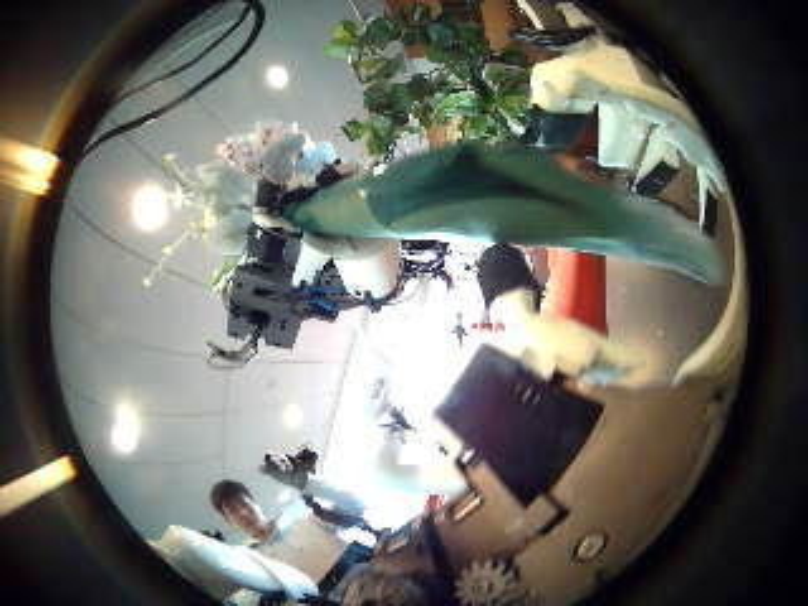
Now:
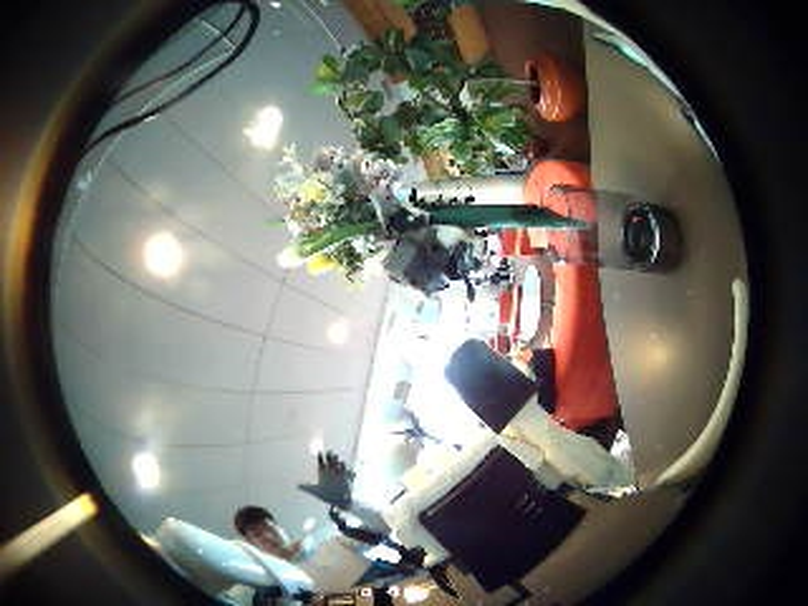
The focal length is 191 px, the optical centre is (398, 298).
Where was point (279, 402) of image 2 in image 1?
[259, 372]
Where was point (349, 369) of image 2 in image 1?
[332, 342]
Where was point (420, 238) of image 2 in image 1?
moved
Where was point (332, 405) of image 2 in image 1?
[312, 377]
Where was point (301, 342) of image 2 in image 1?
hidden
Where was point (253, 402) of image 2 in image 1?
[233, 371]
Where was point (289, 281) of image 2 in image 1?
hidden
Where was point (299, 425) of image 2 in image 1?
[278, 396]
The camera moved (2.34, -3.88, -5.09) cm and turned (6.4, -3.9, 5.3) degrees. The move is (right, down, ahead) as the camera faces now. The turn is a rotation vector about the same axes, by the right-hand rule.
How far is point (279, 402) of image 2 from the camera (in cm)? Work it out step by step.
Same point in image 1: (259, 372)
Lens distortion: too large to triangulate
Depth ~ 184.4 cm
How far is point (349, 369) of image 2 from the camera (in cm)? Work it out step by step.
Same point in image 1: (332, 342)
Lens distortion: small
With the camera's turn undone = (332, 342) rotated by (-6.4, 3.9, -5.3) degrees = (350, 369)
Parallax in x = 350 - 349 = 1 px, too small to triangulate
Depth ~ 314.5 cm
